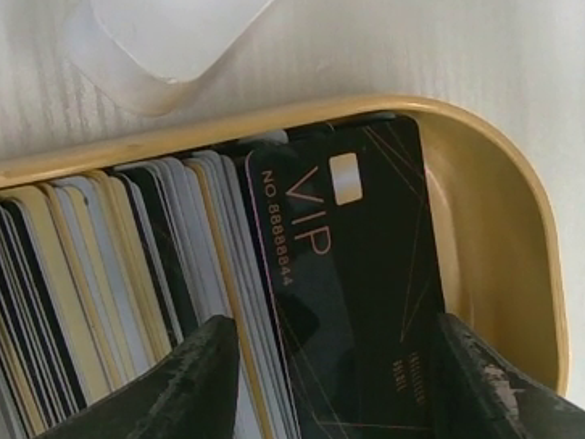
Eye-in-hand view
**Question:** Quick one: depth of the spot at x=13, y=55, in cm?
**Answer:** 17.2 centimetres

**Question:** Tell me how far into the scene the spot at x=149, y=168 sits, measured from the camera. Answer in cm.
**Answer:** 14.7 centimetres

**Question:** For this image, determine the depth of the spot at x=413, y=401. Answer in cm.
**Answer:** 16.9 centimetres

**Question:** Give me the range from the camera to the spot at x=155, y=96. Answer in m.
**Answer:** 0.150 metres

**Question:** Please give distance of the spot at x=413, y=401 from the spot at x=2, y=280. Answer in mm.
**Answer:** 98 millimetres

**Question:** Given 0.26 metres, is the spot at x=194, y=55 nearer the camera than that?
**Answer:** yes

